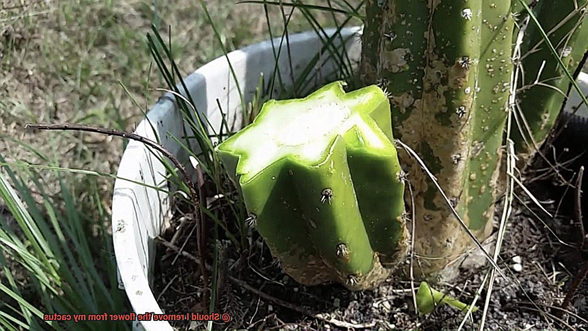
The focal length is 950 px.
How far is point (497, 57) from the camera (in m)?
0.573
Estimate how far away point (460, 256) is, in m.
0.652
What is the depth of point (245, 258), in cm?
66.5
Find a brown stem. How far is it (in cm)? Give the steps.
Pixel: (150, 144)
Endpoints: (39, 123), (206, 273)
Span in pixels = sqrt((206 - 39)**2 + (273 - 123)**2) = 224 px
True span ~ 13.0 cm
Depth = focal length * true span / span in pixels = 950 * 13.0 / 224 = 55.1 cm
